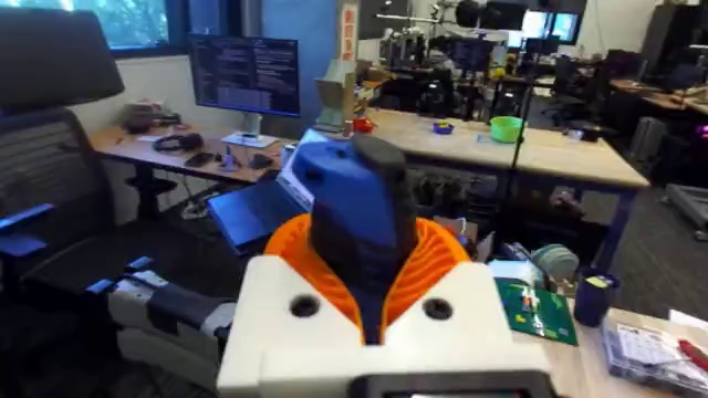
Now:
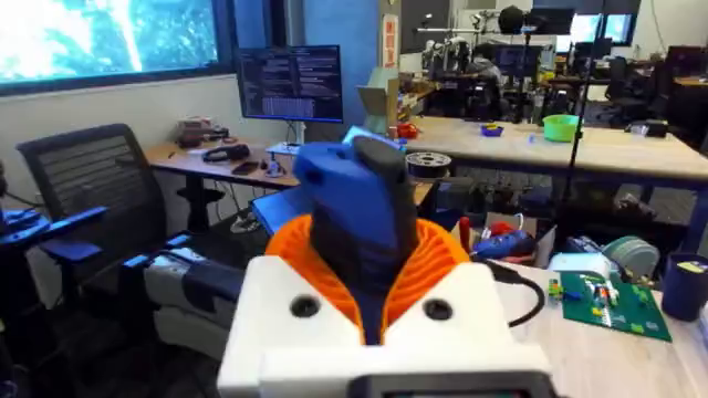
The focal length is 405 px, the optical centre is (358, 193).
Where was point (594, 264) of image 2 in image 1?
[522, 272]
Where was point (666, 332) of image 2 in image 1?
[574, 337]
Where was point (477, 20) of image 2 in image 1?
[435, 10]
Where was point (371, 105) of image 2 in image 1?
[327, 98]
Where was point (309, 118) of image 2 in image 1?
[265, 111]
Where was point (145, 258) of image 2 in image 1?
[109, 282]
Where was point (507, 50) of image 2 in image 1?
[461, 43]
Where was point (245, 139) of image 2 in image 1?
[198, 128]
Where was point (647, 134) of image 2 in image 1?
[582, 138]
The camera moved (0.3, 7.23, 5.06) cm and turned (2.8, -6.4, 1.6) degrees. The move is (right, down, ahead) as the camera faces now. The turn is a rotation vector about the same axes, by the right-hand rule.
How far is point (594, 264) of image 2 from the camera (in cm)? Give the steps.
Same point in image 1: (522, 272)
Lens distortion: small
Without the rotation = (522, 272) rotated by (-2.8, 6.4, -1.6) degrees = (582, 292)
Parallax in y = 292 - 264 = 28 px
Pixels from centre = 292 - 193 = 99 px
Depth = (focal length · move down - pixels from centre · move ahead) / parallax = (405 · 7.23 - 99 · 5.06) / 28 = (2928.15 - 500.94) / 28 = 2427.21 / 28 = 86.7 cm
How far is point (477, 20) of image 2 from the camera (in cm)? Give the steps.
Same point in image 1: (435, 10)
Lens distortion: small
Without the rotation = (435, 10) rotated by (-2.8, 6.4, -1.6) degrees = (476, 26)
Parallax in y = 26 - 20 = 6 px, too small to triangulate
Depth ≈ 590.7 cm
